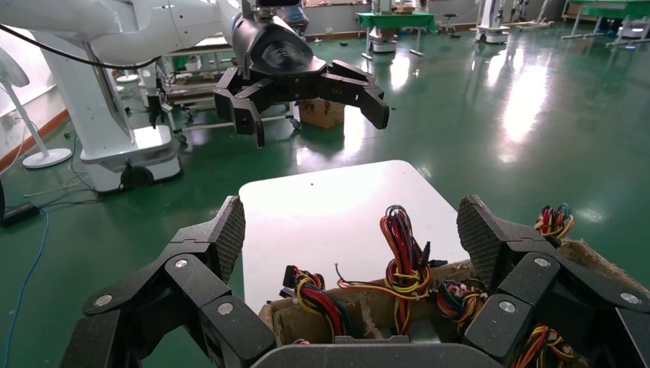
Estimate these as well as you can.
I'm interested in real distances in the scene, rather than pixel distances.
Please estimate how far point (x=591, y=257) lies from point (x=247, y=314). 449 mm
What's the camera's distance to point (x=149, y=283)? 94 mm
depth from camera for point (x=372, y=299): 361 mm
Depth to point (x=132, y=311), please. 87 mm
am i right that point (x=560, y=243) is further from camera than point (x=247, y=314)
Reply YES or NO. YES
